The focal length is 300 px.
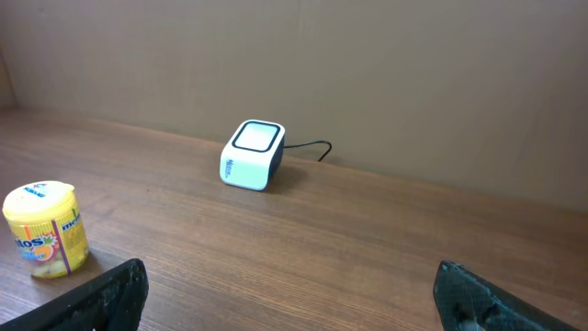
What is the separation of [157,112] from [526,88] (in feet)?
2.525

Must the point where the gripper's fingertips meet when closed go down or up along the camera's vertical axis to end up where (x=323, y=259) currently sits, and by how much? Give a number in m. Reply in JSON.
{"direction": "down", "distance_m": 0.085}

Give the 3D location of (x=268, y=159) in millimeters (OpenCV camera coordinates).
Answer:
(-37, -8, 497)

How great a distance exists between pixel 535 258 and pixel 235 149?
472 millimetres

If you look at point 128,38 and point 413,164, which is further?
point 128,38

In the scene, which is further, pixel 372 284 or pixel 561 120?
pixel 561 120

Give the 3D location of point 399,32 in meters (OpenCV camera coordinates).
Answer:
(0.189, -0.231, 0.520)

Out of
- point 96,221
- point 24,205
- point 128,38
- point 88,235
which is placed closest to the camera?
point 24,205

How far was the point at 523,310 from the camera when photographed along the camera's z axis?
63 mm

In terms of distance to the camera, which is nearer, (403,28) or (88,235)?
(88,235)

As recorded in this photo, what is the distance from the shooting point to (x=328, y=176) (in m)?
0.586

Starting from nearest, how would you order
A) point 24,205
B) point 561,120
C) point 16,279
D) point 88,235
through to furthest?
1. point 24,205
2. point 16,279
3. point 88,235
4. point 561,120

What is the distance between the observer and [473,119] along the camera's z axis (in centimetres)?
53.6

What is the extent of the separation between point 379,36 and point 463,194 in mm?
333

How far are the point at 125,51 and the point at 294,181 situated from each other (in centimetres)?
51.9

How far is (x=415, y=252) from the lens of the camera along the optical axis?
15.81 inches

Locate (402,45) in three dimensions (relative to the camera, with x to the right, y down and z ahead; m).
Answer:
(0.198, -0.211, 0.525)

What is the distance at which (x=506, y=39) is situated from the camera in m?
0.478

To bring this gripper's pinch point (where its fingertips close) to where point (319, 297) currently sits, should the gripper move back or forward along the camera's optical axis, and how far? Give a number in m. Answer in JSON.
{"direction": "forward", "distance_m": 0.226}

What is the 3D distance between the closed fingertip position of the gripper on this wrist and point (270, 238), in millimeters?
317

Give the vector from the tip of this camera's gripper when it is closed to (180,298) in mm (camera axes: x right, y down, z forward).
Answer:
(-114, 103, 211)

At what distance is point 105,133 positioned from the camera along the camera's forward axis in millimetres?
699

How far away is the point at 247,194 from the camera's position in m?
0.502

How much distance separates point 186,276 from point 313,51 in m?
0.450

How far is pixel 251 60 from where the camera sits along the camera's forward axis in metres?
0.620

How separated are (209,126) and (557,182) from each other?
0.709 meters

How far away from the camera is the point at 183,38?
0.644m
